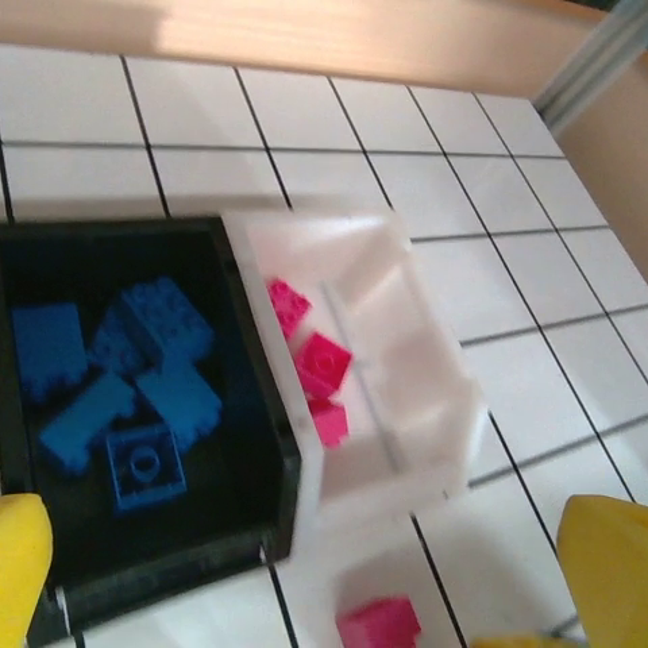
> Report the horizontal and vertical correction that brings the gripper in line with the stray pink lego at pixel column 378, row 625.
4.0 cm to the right, 18.2 cm down
> how far is the black tray at pixel column 265, row 432 in front of gripper along the direction its pointing
13.6 cm
> The black tray at pixel column 265, row 432 on the left side of the tool?
Yep
> 20 cm forward along the gripper axis — would that still leave it short of the stray pink lego at pixel column 378, row 625?
Nope
